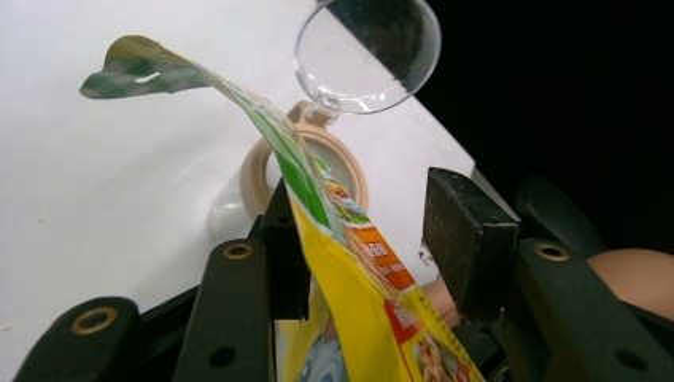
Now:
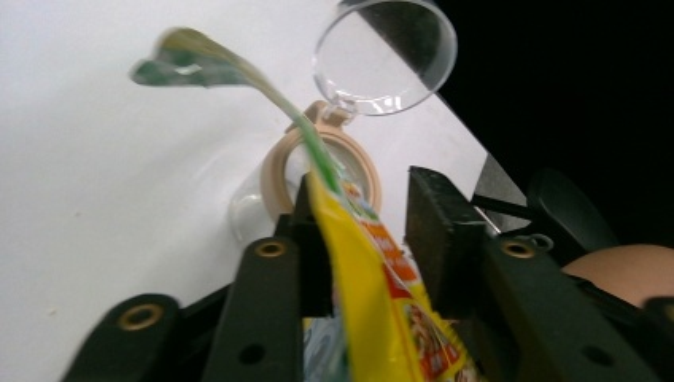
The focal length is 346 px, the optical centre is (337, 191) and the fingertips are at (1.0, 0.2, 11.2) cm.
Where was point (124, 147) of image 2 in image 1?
[95, 151]
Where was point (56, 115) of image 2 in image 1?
[18, 118]
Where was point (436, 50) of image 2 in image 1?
[420, 45]
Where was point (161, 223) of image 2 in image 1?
[134, 231]
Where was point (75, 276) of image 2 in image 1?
[34, 287]
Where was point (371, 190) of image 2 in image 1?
[357, 191]
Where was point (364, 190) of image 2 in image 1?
[351, 191]
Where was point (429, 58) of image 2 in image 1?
[414, 53]
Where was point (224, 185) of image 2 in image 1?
[205, 191]
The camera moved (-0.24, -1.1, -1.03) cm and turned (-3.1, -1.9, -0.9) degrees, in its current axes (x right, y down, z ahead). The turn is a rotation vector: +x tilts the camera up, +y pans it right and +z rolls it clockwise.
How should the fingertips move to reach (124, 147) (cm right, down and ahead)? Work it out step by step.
In image 1: (95, 151)
Lens distortion: small
Corrected for the turn = (95, 151) rotated by (3.1, 1.9, 0.9) degrees = (111, 129)
Shift in y = 129 − 147 = -18 px
Pixels from centre = 129 − 191 = -62 px
Depth = (focal length × move down − pixels from centre × move ahead) / shift = (346 × (-1.1) − (-62) × (-1.03)) / (-18) = (-380.6 − 63.86) / (-18) = -444.46 / (-18) = 24.7 cm
Right of the camera = (x − centre x) × depth / focal length = (124 − 337) × 24.7 / 346 = -15.2 cm
Down from the camera = (y − centre y) × depth / focal length = (147 − 191) × 24.7 / 346 = -3.1 cm
From the fingertips = (right, down, depth) − fingertips = (-15.2, -3.1, 24.7) − (1.0, 0.2, 11.2) = (-16.2, -3.3, 13.5) cm
Between the fingers? no
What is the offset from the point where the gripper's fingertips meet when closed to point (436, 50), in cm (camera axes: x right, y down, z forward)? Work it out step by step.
In image 1: (420, 45)
Lens distortion: small
Corrected for the turn = (420, 45) rotated by (3.1, 1.9, 0.9) degrees = (437, 22)
Shift in y = 22 − 50 = -28 px
Pixels from centre = 22 − 191 = -169 px
Depth = (focal length × move down − pixels from centre × move ahead) / shift = (346 × (-1.1) − (-169) × (-1.03)) / (-28) = (-380.6 − 174.07) / (-28) = -554.67 / (-28) = 19.8 cm
Right of the camera = (x − centre x) × depth / focal length = (436 − 337) × 19.8 / 346 = 5.7 cm
Down from the camera = (y − centre y) × depth / focal length = (50 − 191) × 19.8 / 346 = -8.1 cm
From the fingertips = (right, down, depth) − fingertips = (5.7, -8.1, 19.8) − (1.0, 0.2, 11.2) = (4.7, -8.3, 8.6) cm
Between the fingers? no
